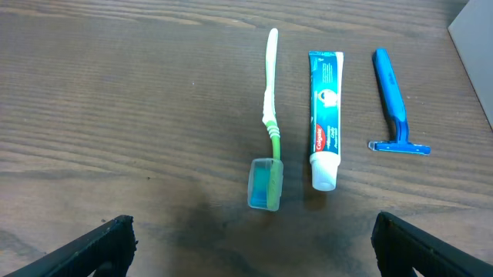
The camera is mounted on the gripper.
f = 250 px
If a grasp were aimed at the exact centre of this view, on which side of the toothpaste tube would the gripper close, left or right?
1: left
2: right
1: left
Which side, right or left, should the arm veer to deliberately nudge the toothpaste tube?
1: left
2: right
2: right
